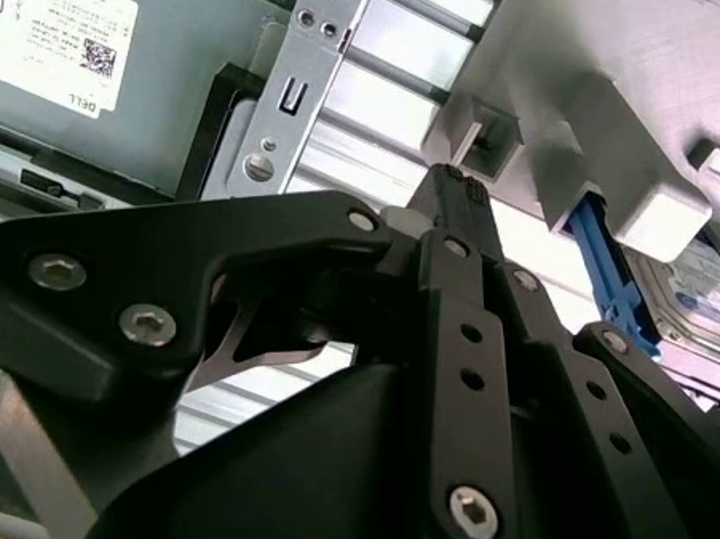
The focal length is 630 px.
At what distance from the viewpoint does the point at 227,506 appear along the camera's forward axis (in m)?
0.06

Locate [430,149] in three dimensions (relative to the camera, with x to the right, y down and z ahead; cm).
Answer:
(4.2, -7.2, 37.1)

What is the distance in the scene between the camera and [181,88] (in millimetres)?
202

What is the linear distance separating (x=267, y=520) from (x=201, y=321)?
0.090ft

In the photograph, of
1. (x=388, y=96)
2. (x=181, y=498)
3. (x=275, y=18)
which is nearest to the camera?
(x=181, y=498)

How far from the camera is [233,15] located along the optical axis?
187 millimetres

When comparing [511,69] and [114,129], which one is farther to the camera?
[511,69]

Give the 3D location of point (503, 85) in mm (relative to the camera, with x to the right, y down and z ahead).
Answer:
(80, -103, 343)

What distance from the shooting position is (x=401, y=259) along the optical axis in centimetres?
12.0

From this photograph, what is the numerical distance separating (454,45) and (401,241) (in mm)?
246

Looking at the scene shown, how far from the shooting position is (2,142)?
0.703 feet

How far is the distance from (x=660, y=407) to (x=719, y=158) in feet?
0.96

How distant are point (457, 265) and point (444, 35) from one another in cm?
25.5

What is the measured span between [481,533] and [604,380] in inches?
1.77

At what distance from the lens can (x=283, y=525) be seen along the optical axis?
6.3 cm

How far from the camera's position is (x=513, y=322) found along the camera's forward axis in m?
0.11

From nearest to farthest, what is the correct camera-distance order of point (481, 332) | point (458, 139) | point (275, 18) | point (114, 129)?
point (481, 332), point (275, 18), point (114, 129), point (458, 139)

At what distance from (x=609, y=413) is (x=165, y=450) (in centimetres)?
6.0

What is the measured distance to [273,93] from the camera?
18.5 centimetres

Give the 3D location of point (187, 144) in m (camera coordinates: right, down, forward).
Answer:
(-0.057, -0.042, 0.212)

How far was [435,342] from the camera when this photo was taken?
8.8cm

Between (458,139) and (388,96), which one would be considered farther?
(388,96)

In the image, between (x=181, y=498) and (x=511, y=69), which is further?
(x=511, y=69)
